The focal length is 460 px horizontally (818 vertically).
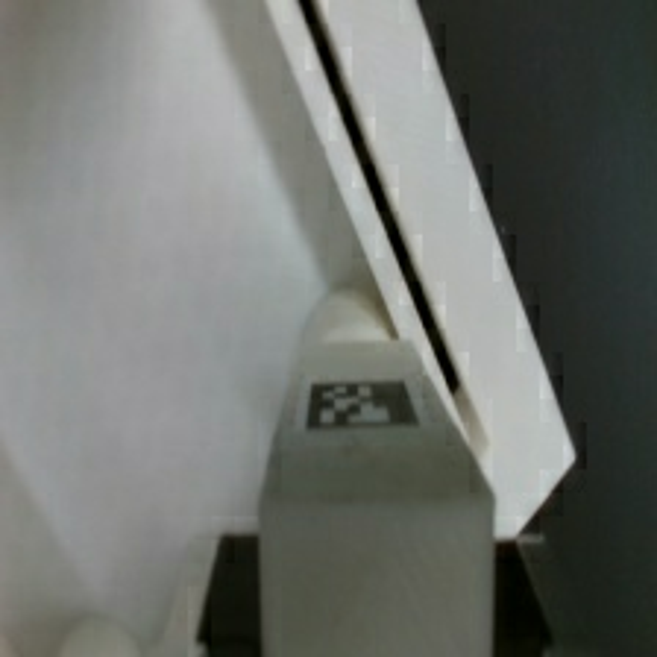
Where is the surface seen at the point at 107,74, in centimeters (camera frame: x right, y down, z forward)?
(-7.1, -4.4, 14.6)

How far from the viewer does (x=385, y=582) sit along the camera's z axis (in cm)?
6.3

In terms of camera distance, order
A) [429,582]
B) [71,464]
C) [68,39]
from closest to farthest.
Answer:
[429,582], [68,39], [71,464]

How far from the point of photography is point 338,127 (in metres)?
0.126

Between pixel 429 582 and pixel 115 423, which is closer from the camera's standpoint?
pixel 429 582

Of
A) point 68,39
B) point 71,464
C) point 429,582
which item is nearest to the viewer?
point 429,582

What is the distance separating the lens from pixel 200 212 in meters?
0.154

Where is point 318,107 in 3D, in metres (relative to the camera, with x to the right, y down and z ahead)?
(-0.004, -0.033, 0.125)

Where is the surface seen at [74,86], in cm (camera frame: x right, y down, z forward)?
(-8.1, -4.2, 14.6)

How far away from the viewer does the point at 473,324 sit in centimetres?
13.6

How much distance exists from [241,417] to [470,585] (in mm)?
114

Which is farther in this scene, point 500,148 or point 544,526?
point 544,526

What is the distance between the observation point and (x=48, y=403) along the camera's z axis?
0.528 feet

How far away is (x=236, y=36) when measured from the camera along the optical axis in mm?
146

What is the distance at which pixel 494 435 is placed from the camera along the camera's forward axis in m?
0.141

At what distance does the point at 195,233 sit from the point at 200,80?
28mm

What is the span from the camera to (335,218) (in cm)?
15.7

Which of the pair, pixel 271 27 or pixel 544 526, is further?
pixel 544 526

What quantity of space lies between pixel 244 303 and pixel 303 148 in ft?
0.118

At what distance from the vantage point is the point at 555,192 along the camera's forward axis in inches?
6.31

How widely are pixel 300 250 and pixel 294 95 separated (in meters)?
0.029

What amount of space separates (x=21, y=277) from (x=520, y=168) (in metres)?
0.169
